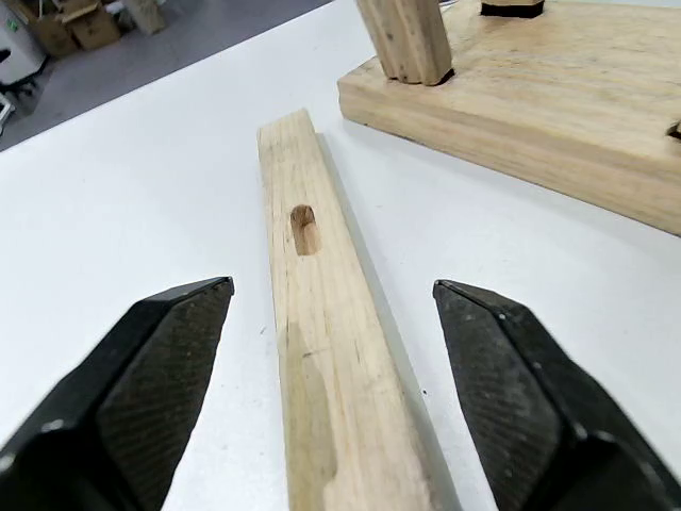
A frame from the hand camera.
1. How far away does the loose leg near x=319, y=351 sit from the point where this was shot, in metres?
0.105
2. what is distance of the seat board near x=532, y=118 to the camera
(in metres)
0.137
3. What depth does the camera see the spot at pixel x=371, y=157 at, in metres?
0.191
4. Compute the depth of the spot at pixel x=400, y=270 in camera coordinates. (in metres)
0.138
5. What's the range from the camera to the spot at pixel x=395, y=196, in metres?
0.166
